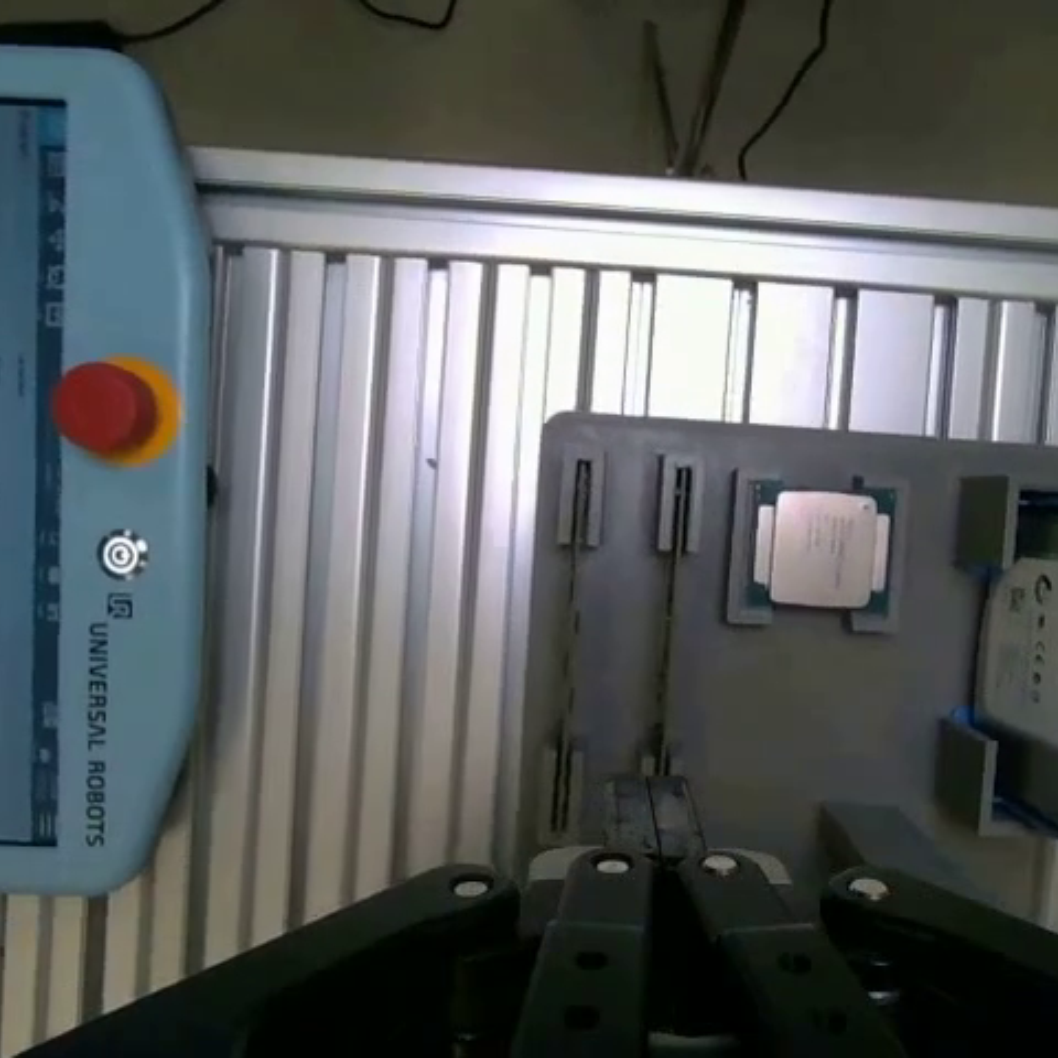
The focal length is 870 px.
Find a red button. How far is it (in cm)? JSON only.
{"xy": [104, 406], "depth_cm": 27.7}
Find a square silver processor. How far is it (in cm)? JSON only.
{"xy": [825, 530], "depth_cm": 31.9}
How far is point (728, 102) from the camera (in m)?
1.15
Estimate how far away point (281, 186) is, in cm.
33.4
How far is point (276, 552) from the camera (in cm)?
34.0
